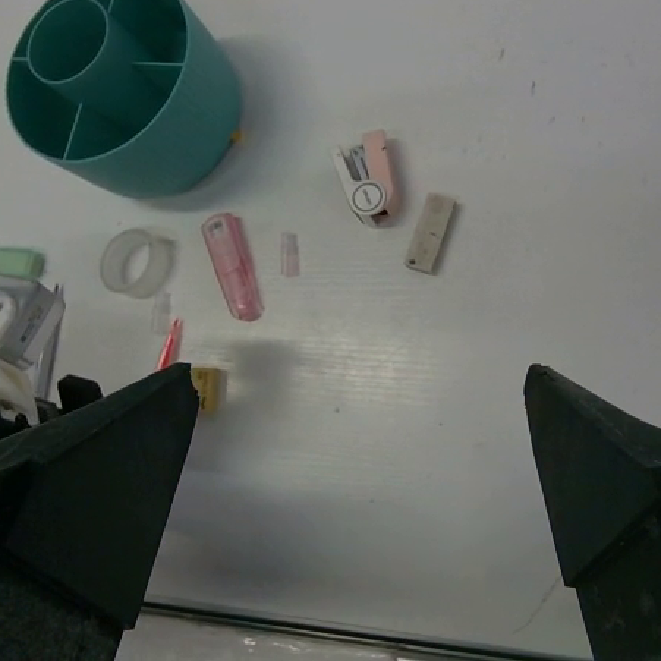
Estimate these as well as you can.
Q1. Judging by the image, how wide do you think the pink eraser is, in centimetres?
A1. 2.9

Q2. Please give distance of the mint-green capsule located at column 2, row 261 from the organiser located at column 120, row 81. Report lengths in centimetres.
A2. 21.3

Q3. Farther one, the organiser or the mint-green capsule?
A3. mint-green capsule

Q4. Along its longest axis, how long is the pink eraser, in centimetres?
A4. 8.7

